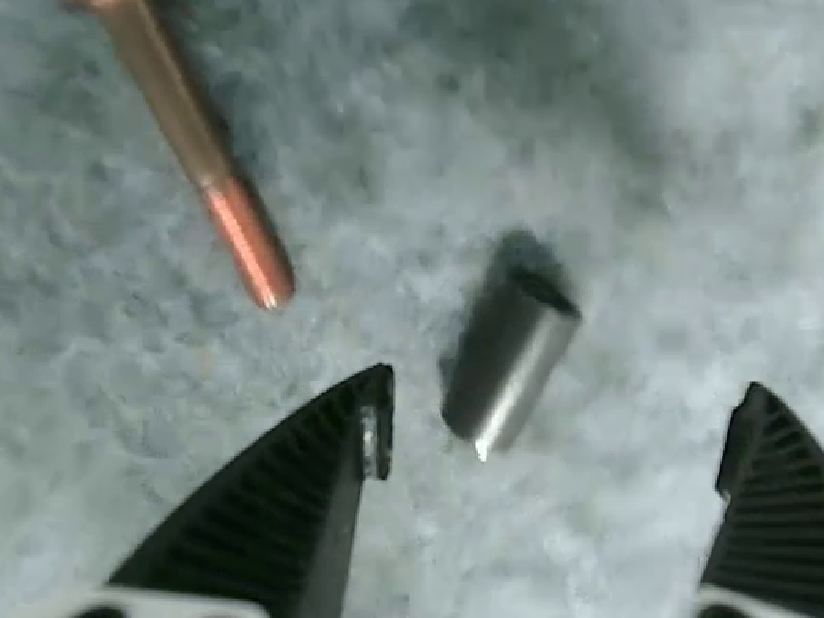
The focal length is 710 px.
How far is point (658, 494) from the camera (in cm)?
16.2
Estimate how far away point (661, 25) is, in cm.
13.5
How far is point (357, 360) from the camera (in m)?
0.153
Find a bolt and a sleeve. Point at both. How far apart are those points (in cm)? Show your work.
Bolt: at (176, 114), depth ≈ 13.2 cm
Sleeve: at (510, 357), depth ≈ 14.3 cm
Offset in the image plane ≈ 7.8 cm
Depth offset = 14.3 − 13.2 = 1.1 cm
Total distance = √(offset in the image plane² + depth offset²) = √(7.8² + 1.1²) = 7.9 cm
